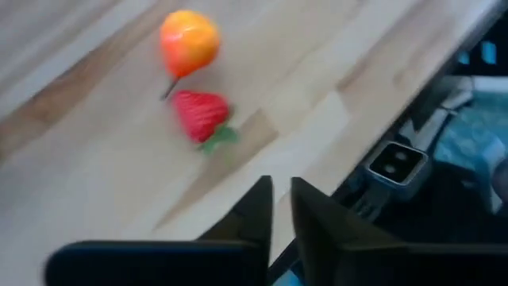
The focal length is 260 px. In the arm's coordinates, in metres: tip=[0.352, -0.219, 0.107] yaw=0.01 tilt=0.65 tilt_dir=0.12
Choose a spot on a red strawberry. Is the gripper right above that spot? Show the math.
Red strawberry: at (201, 114)
Where the gripper would land: (194, 145)
Error right in the picture: about -0.006 m (measured in the arm's xy plane; from this camera angle, the point appears right of the landing spot)
Error up in the picture: about 0.026 m
Picture right, in the arm's axes = (cos(yaw), sin(yaw)) = (cos(0.01), sin(0.01)) = (1.000, 0.010)
Picture up, in the arm's axes = (-sin(yaw), cos(yaw)) = (-0.010, 1.000)
Move = error right * picture right + error up * picture up = -0.006 * (1.000, 0.010) + 0.026 * (-0.010, 1.000) = (-0.006, 0.026) m
Target = tip + move = (0.352, -0.219) + (-0.006, 0.026) = (0.346, -0.193) m
Distance to move = sqrt((-0.006)^2 + 0.026^2) = 0.027 m
Lined up (within 0.02 m)? 0.027 >= 0.02, so no
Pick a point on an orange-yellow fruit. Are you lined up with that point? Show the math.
Orange-yellow fruit: at (189, 41)
Where the gripper would land: (194, 145)
Error right in the picture: about -0.010 m
Error up in the picture: about 0.064 m
Picture right, in the arm's axes = (cos(yaw), sin(yaw)) = (cos(0.01), sin(0.01)) = (1.000, 0.010)
Picture up, in the arm's axes = (-sin(yaw), cos(yaw)) = (-0.010, 1.000)
Move = error right * picture right + error up * picture up = -0.010 * (1.000, 0.010) + 0.064 * (-0.010, 1.000) = (-0.011, 0.064) m
Target = tip + move = (0.352, -0.219) + (-0.011, 0.064) = (0.341, -0.155) m
Distance to move = sqrt((-0.011)^2 + 0.064^2) = 0.065 m
Lined up (within 0.02 m)? 0.065 >= 0.02, so no
